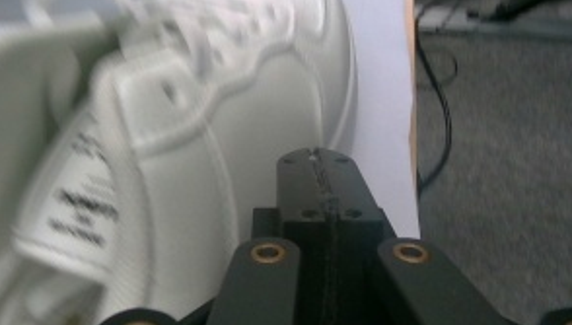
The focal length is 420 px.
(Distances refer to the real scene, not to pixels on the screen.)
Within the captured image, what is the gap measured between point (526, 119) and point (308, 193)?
112.6 cm

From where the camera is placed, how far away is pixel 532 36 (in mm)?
1216

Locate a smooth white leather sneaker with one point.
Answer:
(185, 121)

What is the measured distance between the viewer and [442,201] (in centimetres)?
92.7

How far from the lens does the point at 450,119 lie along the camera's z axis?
3.454ft

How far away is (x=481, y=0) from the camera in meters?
1.312

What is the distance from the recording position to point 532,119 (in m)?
1.045

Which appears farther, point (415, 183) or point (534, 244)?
point (534, 244)

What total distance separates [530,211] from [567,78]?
44.2 cm

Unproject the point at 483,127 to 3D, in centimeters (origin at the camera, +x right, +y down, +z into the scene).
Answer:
(47.9, -8.5, 103.6)

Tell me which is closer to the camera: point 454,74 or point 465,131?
point 465,131

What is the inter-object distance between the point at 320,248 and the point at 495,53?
4.202 feet

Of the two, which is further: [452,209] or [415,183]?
[452,209]

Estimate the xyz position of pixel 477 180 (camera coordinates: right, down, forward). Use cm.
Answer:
(42.7, 3.9, 95.3)

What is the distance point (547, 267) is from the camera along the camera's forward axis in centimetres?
84.2

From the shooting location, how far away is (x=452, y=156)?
3.249ft

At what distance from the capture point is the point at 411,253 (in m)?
0.073

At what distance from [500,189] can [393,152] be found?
2.767 feet
